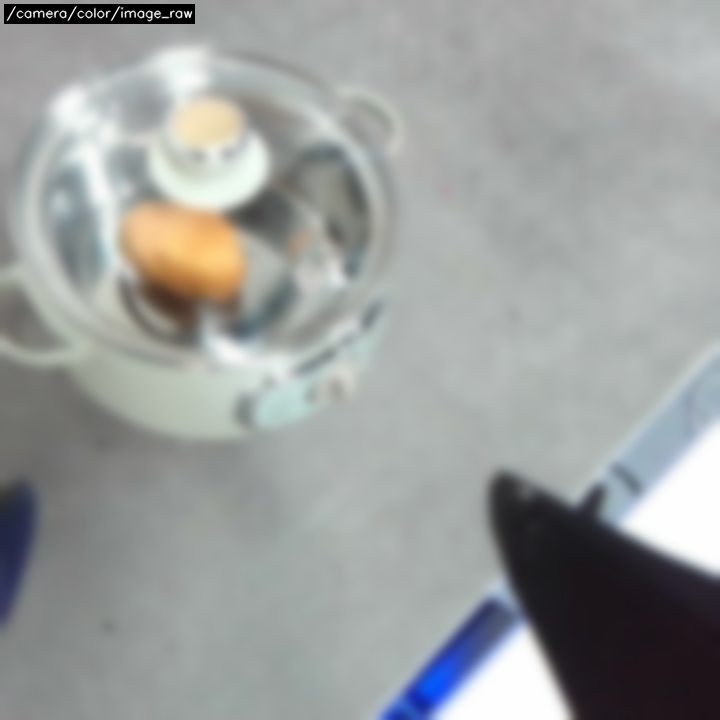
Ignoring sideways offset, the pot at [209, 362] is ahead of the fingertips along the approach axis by 23.5 cm.
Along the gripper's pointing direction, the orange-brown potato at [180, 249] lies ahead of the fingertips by 32.7 cm.
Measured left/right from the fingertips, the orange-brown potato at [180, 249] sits 5.4 cm left.
